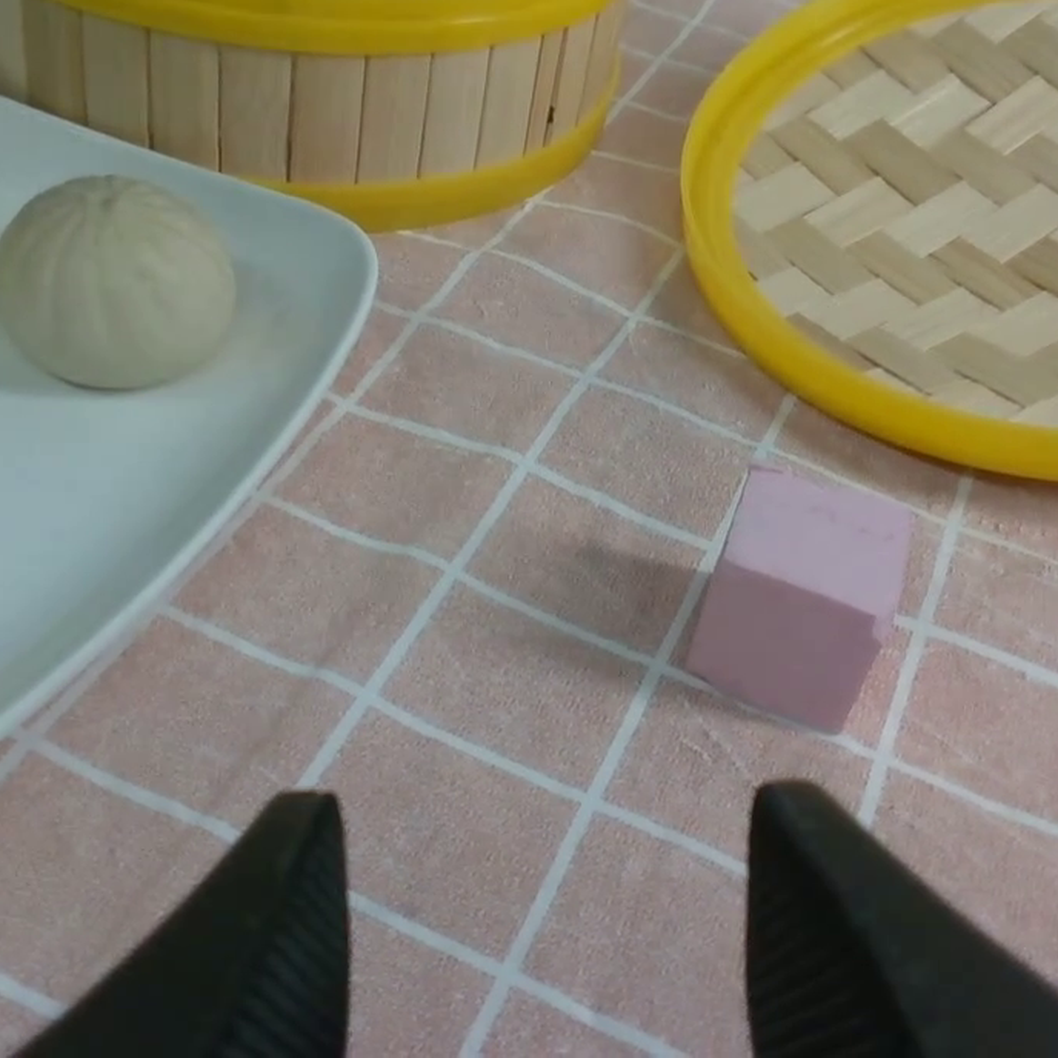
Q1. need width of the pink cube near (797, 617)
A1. 3.5 cm

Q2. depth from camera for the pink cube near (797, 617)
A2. 27.0 cm

